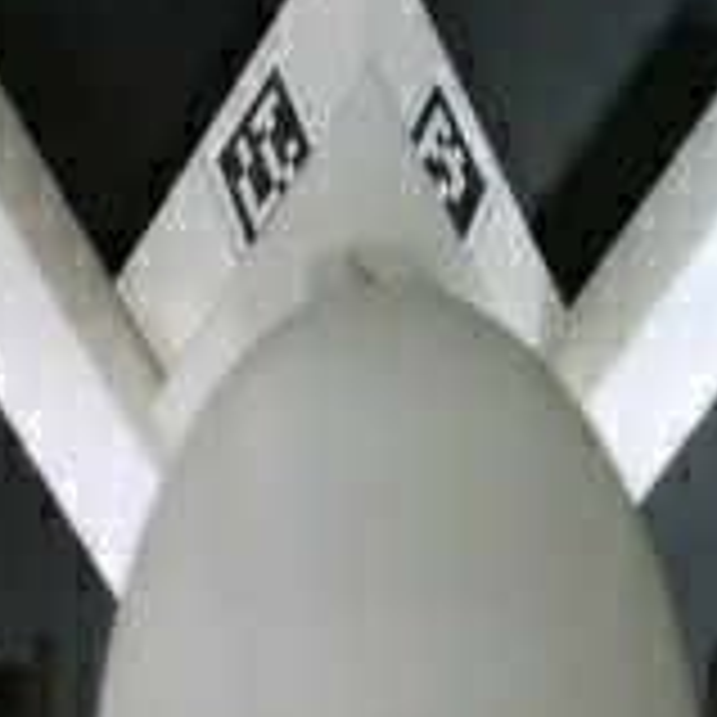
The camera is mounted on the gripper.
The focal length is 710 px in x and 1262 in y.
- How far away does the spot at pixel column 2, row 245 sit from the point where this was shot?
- 15.5 centimetres
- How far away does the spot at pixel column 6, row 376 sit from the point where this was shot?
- 16.0 centimetres
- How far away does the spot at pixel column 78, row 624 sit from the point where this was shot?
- 20.4 centimetres
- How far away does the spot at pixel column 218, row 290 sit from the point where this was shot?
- 17.5 centimetres
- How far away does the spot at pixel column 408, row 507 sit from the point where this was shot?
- 6.3 centimetres
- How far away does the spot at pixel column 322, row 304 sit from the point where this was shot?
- 7.5 centimetres
